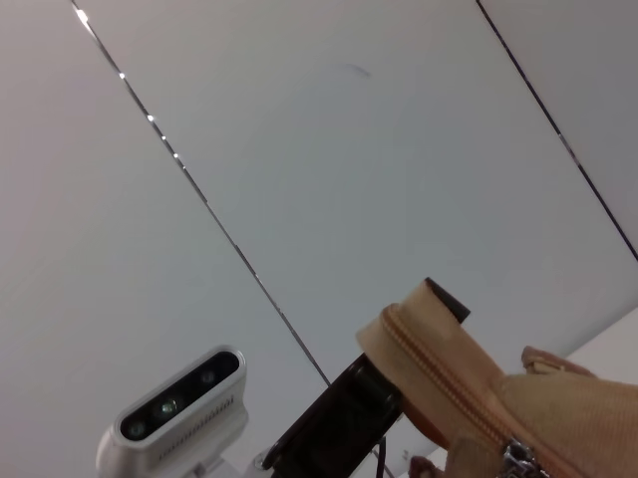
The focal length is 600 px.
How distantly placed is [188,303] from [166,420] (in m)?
0.46

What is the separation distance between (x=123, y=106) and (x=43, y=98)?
8.5 cm

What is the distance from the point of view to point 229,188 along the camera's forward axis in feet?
2.28

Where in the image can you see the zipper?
(439,374)

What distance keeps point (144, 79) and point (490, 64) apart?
1.317 feet

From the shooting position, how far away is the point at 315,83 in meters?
0.70

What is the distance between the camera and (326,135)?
70.3 cm

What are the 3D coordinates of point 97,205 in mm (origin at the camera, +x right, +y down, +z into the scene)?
(-255, -39, 679)

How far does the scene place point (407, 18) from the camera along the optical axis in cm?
70.8

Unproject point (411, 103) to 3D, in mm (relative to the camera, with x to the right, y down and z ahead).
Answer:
(101, -162, 712)

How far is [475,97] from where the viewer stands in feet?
2.36

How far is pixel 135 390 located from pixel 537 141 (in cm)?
55.4

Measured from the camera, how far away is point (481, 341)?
28.78 inches

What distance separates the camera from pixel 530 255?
73.3 cm

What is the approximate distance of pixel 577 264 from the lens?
0.74 meters

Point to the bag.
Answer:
(558, 408)
